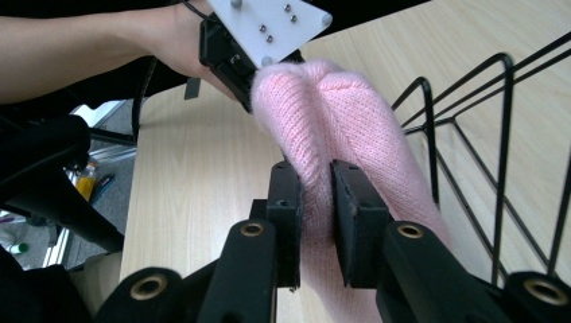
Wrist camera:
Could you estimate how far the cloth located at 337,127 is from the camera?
Depth: 12.2 cm.
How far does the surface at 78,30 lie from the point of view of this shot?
Maybe 26.4 cm.
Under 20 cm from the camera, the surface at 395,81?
No.
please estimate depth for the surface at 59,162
It's 38.5 cm away.
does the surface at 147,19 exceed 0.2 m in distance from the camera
Yes.
